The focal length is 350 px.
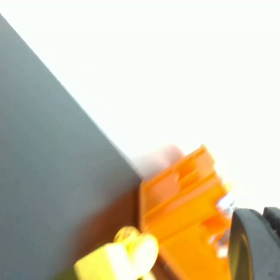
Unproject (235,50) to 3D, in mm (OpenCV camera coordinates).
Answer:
(146, -137, 552)

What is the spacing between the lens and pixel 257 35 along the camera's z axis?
545 millimetres

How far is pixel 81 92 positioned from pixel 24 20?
13.5 cm

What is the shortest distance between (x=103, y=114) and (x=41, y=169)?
23.9 cm

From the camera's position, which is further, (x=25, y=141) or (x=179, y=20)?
(x=179, y=20)

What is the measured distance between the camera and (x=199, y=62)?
0.557 meters

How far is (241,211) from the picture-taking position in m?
0.108

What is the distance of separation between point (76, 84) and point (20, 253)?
13.62 inches

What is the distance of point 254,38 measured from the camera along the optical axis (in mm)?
546

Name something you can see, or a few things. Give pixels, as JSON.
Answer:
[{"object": "orange cutlery holder", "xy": [184, 198]}]

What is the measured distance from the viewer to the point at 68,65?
1.812ft

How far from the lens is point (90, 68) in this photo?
556 mm

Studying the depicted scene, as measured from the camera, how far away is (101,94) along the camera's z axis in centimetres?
57.2

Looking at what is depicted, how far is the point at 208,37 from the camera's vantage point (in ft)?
1.779

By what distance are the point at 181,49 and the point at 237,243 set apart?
474 mm

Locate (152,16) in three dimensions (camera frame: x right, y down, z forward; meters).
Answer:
(0.018, -0.183, 0.528)

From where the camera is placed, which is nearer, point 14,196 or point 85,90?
point 14,196

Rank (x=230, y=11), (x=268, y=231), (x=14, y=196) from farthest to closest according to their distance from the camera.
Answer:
1. (x=230, y=11)
2. (x=14, y=196)
3. (x=268, y=231)
